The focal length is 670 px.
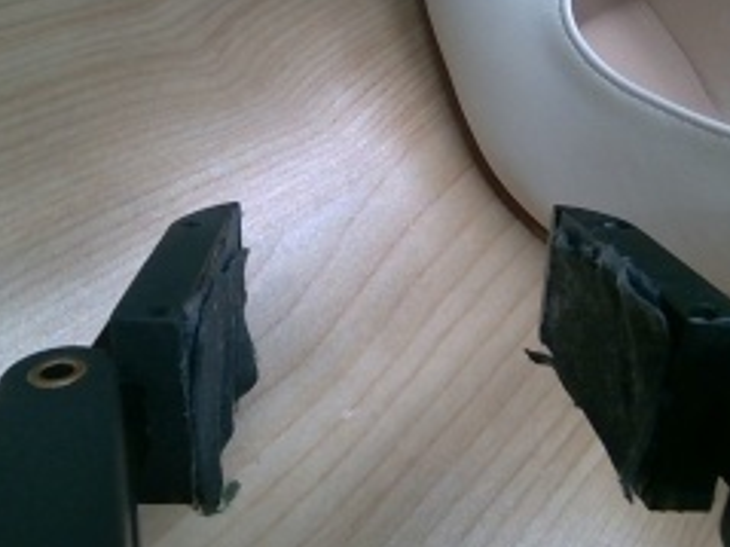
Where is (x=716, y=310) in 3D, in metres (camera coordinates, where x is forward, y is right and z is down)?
(0.074, 0.038, 0.004)

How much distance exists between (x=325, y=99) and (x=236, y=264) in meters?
0.071

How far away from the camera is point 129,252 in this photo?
0.126 metres

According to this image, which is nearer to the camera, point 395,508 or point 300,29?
point 395,508

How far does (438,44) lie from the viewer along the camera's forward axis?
173mm

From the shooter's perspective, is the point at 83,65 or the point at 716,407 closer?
the point at 716,407

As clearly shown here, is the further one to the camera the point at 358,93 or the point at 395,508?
the point at 358,93

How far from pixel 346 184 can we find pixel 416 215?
0.018 meters

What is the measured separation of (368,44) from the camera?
0.165m

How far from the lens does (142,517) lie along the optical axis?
0.367 ft

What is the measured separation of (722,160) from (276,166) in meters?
0.086

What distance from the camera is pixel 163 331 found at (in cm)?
7.0

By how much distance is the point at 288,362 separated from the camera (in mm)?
130

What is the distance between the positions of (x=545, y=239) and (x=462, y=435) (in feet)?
0.175

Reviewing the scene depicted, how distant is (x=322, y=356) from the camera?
13.3 centimetres

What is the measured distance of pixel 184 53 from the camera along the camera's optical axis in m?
0.146

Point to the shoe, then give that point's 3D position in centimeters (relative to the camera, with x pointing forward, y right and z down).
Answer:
(661, 111), at (12.5, 5.5, -3.0)

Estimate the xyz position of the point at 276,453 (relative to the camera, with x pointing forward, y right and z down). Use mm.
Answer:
(123, -17, 33)
